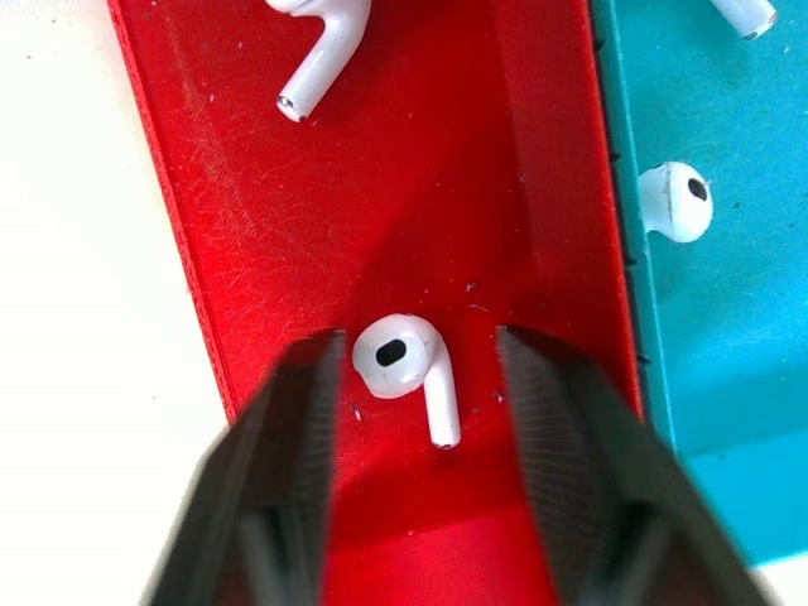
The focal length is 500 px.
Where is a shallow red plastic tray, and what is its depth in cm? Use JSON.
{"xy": [442, 190], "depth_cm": 10.6}
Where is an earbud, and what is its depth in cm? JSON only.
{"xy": [399, 352], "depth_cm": 10.2}
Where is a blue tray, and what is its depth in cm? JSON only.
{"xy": [705, 97], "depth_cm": 11.2}
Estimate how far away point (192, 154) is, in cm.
10.3
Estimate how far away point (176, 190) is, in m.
0.105
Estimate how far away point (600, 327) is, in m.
0.085
